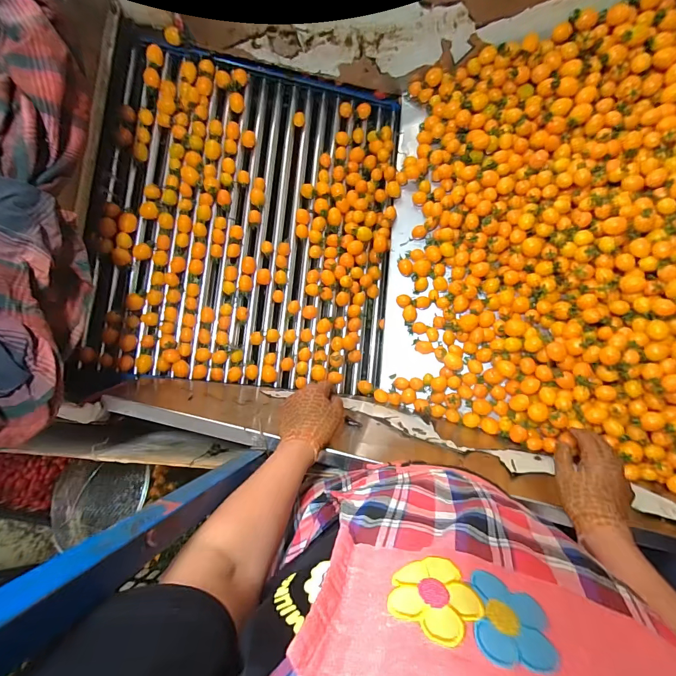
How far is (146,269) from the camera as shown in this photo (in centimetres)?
67.4

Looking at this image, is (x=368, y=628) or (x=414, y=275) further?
(x=414, y=275)

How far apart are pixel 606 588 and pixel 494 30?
2.728 ft

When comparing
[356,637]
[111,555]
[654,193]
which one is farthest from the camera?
[654,193]

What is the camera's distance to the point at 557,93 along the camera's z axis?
63.9 centimetres

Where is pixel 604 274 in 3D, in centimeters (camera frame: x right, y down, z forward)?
(41.9, -10.0, 58.2)

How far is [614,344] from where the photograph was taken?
55.2 centimetres

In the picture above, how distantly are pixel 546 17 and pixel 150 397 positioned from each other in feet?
3.119

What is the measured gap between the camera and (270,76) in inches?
29.76

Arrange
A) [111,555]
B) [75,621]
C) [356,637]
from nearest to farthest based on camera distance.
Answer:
[356,637]
[75,621]
[111,555]

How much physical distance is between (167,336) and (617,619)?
0.679 meters

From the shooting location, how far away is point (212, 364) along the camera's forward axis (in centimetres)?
69.0

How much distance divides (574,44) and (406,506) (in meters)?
0.794

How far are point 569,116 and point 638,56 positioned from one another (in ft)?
0.373

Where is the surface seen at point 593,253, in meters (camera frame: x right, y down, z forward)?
(0.400, -0.132, 0.579)

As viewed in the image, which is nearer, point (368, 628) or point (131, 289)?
point (368, 628)

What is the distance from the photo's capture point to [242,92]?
732mm

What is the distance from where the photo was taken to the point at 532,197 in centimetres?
64.1

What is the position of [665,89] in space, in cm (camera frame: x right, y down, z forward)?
(52.5, -39.8, 59.4)

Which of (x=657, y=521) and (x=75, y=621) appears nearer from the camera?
(x=75, y=621)

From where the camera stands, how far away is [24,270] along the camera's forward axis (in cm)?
41.2

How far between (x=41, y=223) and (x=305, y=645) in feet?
1.681

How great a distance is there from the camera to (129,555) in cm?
22.8
